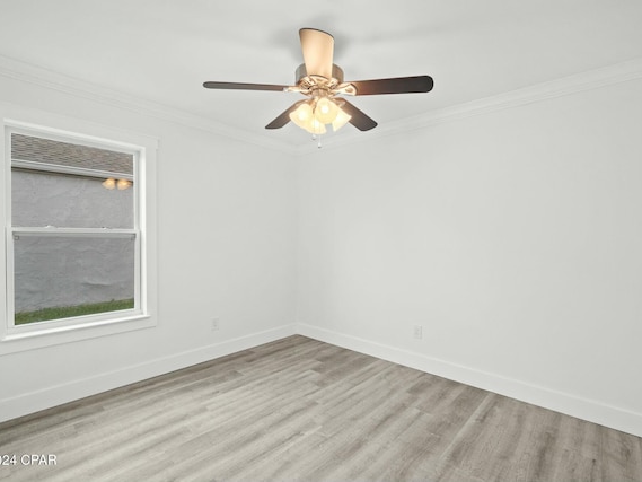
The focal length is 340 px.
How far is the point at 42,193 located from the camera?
9.23 ft

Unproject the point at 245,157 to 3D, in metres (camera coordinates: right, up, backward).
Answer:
(-0.87, 0.97, -4.00)

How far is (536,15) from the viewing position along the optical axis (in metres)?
1.83

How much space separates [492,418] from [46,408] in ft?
11.1

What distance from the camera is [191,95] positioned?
3.01m

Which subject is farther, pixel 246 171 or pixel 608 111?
pixel 246 171

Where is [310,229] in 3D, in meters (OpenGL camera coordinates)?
(-0.12, 0.15, -4.46)

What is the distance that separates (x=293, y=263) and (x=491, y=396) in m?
2.72

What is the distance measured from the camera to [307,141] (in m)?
4.31

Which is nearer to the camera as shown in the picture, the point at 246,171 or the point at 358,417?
the point at 358,417

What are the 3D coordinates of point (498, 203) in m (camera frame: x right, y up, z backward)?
(1.54, 0.32, -2.89)

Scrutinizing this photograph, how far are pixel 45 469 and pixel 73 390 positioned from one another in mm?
920

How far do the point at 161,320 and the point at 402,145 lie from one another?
2970 mm

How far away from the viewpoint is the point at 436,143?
3.28m

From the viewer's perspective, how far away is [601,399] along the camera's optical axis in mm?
2390

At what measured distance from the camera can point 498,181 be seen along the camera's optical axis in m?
2.89

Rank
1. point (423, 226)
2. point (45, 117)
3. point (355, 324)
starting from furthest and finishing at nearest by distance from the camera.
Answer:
point (355, 324)
point (423, 226)
point (45, 117)

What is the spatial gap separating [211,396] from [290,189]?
104 inches

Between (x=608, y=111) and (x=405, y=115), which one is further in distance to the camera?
(x=405, y=115)

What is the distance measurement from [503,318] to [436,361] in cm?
79

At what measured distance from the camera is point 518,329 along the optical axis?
278 cm

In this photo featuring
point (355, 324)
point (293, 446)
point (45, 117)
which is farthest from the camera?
point (355, 324)

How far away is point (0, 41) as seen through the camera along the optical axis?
226 cm
